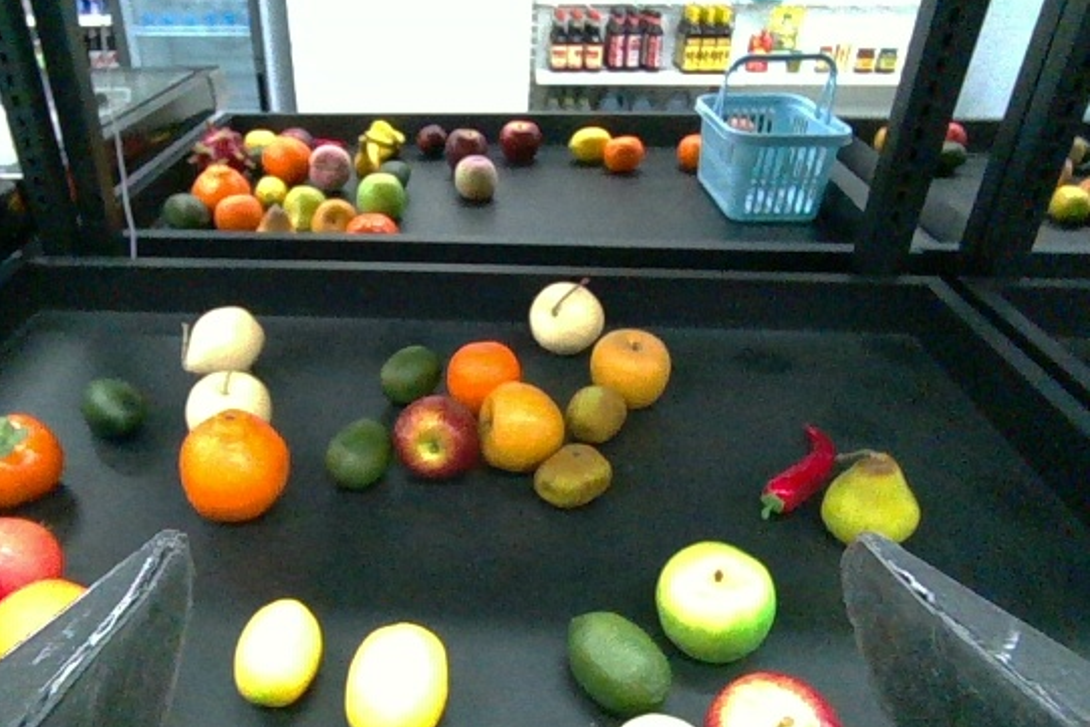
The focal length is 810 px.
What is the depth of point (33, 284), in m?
1.06
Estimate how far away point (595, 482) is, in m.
0.72
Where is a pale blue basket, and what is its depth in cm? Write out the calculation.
Position in the image: (770, 146)
Opposite edges: (702, 138), (849, 138)
Size in pixels = 849 − 702 = 147 px
True size ≈ 23.0 cm
Distance = focal length × true size / size in pixels = 810 × 23.0 / 147 = 126.7 cm
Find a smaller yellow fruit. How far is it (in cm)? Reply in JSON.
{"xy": [587, 146], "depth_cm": 150.3}
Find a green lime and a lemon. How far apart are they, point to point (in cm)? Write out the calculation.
Green lime: at (617, 663), depth ≈ 53.5 cm
Lemon: at (281, 643), depth ≈ 55.6 cm
Difference in the image plane ≈ 22.9 cm
Depth difference = 55.6 − 53.5 = 2.1 cm
Distance = √(difference in the image plane² + depth difference²) = √(22.9² + 2.1²) = 23.0 cm
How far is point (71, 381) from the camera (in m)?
0.93
